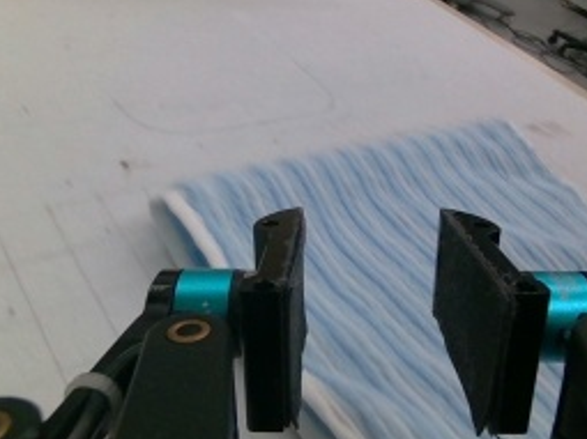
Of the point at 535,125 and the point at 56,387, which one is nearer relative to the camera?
the point at 56,387

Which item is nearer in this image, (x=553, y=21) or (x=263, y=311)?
(x=263, y=311)

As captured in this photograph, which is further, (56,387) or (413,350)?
(413,350)

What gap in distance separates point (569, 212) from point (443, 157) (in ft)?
0.292

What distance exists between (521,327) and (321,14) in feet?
1.455

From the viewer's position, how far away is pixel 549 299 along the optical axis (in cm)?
7.1

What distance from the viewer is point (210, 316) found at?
0.073 meters

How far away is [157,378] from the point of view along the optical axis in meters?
0.061

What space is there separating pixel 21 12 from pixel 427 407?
1.041 ft

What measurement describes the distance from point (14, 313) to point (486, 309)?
0.149 metres

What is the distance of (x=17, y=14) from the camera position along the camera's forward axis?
12.18 inches

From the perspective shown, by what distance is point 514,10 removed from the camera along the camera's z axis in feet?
11.670

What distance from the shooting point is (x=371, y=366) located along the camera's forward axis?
0.186 meters

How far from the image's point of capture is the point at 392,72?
40.9cm

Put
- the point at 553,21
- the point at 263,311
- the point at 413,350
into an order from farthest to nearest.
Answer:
the point at 553,21
the point at 413,350
the point at 263,311

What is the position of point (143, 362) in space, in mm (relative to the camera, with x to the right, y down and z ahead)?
(-19, 18, 64)

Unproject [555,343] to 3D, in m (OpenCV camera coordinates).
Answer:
(0.040, 0.019, 0.074)

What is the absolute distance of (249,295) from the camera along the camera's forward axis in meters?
0.074

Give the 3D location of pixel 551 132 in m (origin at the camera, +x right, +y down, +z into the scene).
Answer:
(0.220, -0.074, 0.413)

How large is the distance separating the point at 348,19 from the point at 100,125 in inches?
12.14

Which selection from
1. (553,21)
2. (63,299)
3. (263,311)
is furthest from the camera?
(553,21)

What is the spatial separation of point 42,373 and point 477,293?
0.431ft

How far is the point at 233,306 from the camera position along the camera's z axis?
0.080 m
